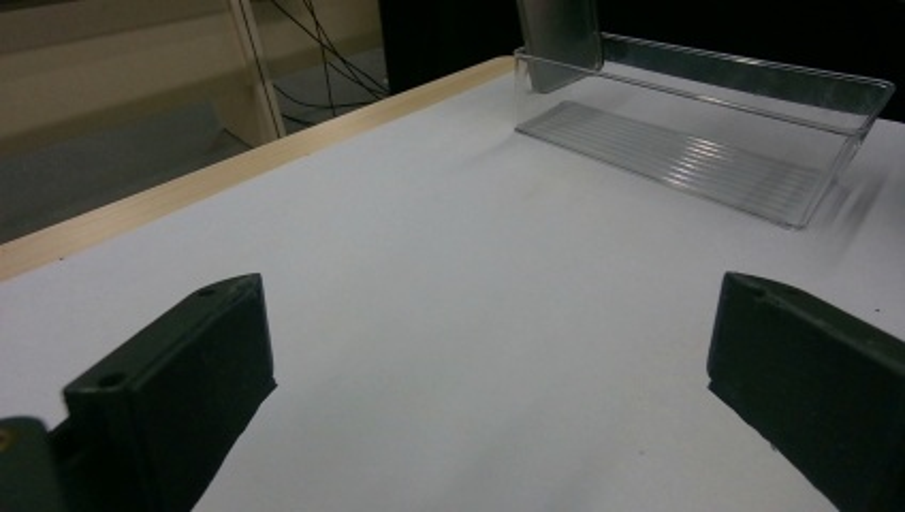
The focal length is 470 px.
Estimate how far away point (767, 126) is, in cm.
31.5
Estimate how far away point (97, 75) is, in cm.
126.6
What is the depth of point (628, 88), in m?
0.38
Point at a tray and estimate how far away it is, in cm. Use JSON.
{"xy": [739, 129], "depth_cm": 33.7}
